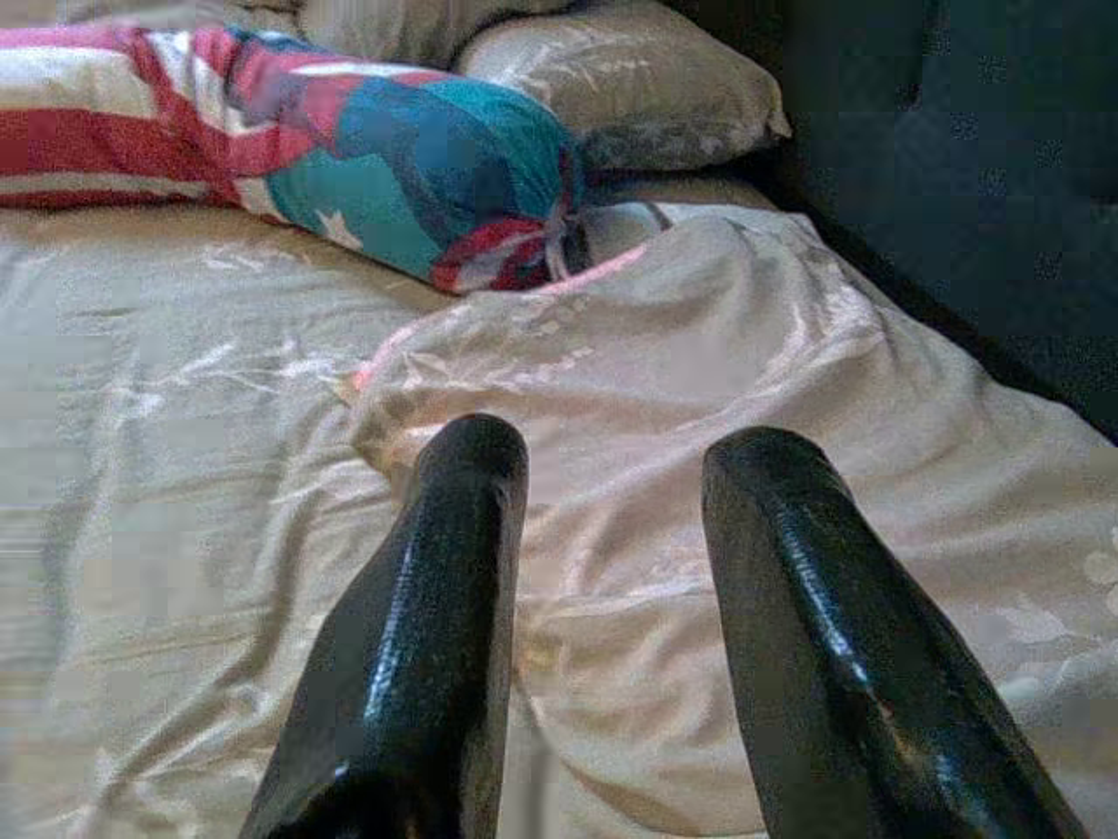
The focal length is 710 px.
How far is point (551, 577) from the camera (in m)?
0.37
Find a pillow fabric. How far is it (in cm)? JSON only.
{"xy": [444, 175], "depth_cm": 62.8}
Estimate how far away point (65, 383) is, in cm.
61.9
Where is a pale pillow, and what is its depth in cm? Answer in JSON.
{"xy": [425, 34], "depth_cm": 90.8}
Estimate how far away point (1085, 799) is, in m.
0.26
